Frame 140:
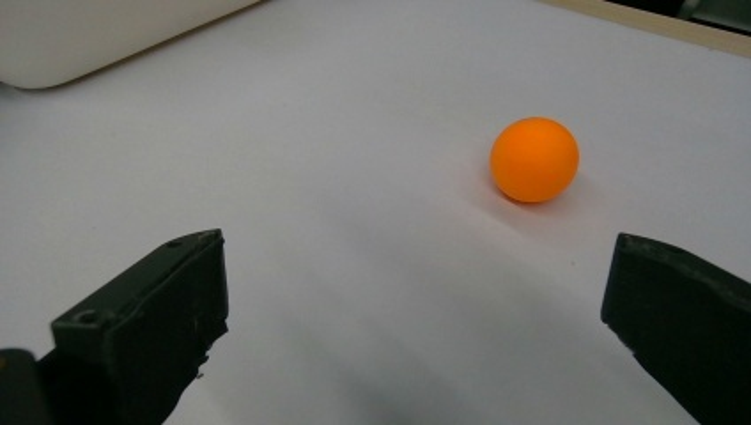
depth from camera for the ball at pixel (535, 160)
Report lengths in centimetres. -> 17.2
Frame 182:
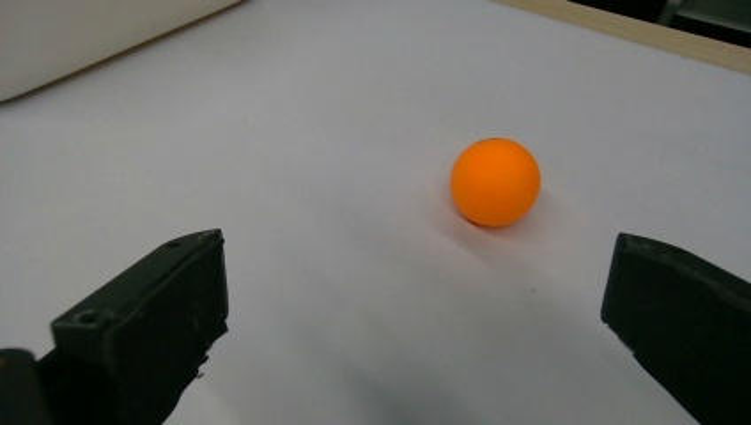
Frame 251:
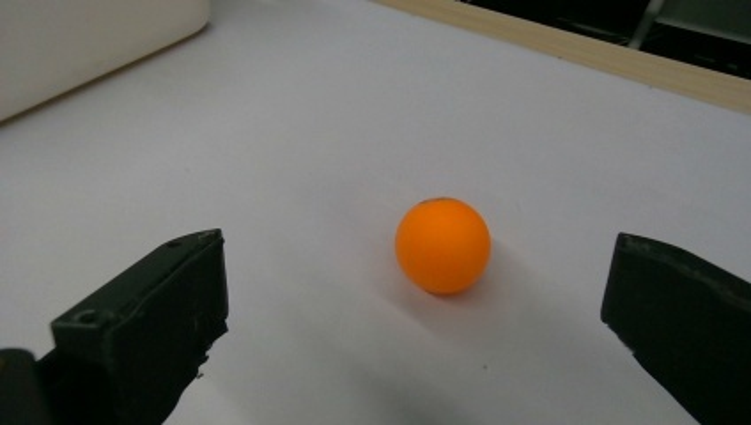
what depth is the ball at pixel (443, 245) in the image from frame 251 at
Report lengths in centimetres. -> 15.1
